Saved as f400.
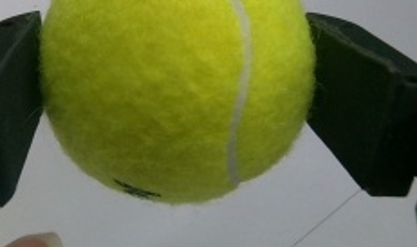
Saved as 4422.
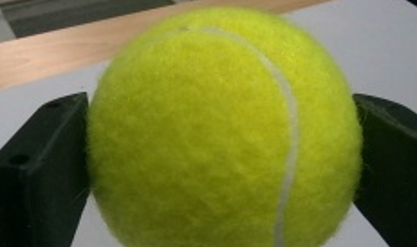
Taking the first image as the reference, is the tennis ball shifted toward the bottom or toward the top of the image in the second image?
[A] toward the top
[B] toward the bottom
B

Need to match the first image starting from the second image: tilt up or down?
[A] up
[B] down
B

